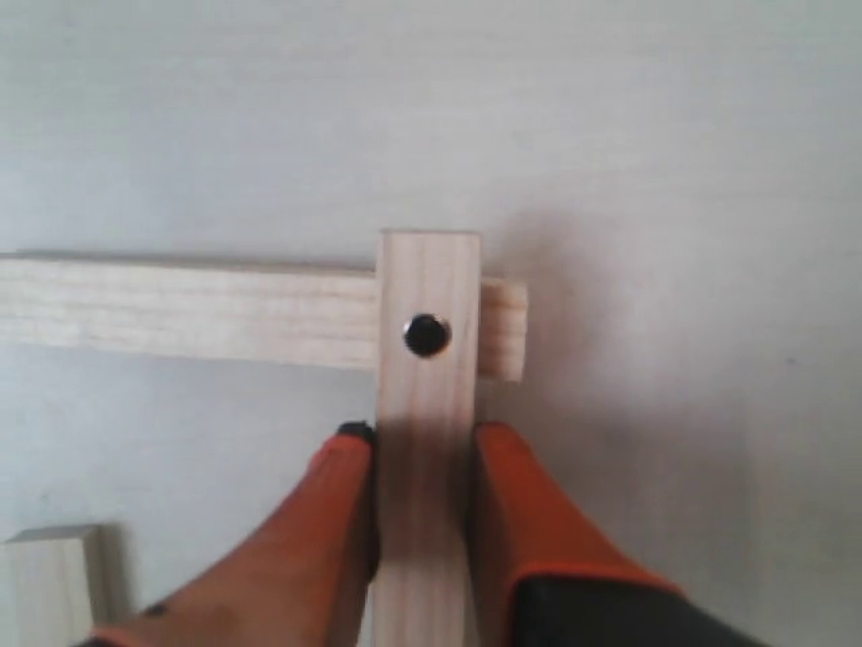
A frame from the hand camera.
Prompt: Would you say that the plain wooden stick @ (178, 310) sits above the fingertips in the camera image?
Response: Yes.

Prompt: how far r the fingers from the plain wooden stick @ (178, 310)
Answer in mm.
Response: From the end effector fingertips to the plain wooden stick @ (178, 310) it is 55 millimetres.

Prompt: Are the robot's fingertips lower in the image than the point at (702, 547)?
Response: No.

